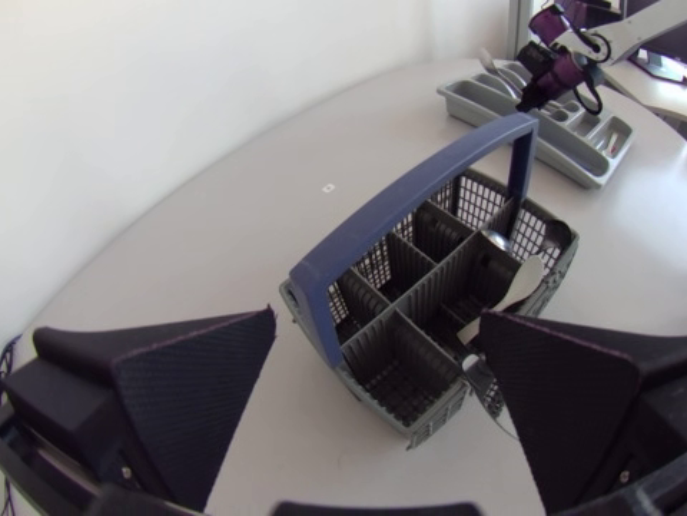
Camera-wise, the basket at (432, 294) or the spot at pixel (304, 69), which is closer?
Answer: the basket at (432, 294)
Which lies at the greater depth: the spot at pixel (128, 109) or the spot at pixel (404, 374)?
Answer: the spot at pixel (128, 109)
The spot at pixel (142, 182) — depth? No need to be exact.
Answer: approximately 0.54 m
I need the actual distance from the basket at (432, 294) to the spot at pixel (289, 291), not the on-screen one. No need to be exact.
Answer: approximately 0.12 m
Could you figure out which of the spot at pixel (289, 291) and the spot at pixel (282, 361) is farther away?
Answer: the spot at pixel (282, 361)
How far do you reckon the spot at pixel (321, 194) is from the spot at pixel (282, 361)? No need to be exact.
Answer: approximately 0.27 m
